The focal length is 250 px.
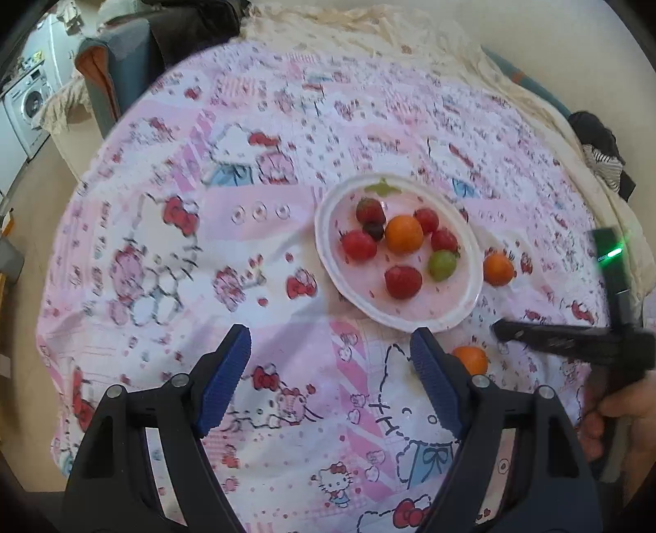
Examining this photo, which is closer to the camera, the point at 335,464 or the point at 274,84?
the point at 335,464

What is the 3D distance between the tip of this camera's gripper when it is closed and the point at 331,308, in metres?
0.09

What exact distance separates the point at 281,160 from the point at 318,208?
3.41 inches

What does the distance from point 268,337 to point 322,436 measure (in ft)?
0.30

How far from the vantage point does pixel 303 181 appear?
0.869 feet

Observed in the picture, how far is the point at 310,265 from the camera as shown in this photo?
232 mm

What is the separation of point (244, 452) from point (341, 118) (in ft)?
1.48

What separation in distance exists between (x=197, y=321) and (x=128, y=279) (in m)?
0.09

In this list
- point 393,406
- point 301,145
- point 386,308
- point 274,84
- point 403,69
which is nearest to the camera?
point 393,406

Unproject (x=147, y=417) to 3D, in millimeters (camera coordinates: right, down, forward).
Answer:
(-58, 49, 53)

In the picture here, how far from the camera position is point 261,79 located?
1.242 ft

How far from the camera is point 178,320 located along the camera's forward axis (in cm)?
17.5

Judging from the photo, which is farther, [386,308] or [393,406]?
[386,308]

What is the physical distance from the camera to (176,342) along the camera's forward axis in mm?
159

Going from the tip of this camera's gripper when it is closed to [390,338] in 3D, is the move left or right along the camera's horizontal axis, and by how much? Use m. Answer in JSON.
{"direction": "right", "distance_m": 0.055}

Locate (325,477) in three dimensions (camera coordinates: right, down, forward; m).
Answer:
(-0.003, 0.157, 0.135)

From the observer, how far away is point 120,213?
190 millimetres

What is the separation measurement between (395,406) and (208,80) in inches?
20.17

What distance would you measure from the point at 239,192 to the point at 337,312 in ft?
0.51

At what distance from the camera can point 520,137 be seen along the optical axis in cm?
52.9

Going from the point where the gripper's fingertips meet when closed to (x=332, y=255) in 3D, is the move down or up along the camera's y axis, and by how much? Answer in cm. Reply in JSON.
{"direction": "up", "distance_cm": 4.2}

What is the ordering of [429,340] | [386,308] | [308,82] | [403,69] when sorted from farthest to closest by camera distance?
1. [403,69]
2. [308,82]
3. [386,308]
4. [429,340]

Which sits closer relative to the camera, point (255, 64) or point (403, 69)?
point (255, 64)

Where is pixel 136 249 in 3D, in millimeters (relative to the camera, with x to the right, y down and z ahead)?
(-187, -13, 192)

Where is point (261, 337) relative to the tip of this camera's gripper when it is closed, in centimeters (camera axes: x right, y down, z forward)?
(-5.2, 2.2, 5.4)

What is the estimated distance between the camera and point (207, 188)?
0.762 feet

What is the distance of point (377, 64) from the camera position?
0.58 m
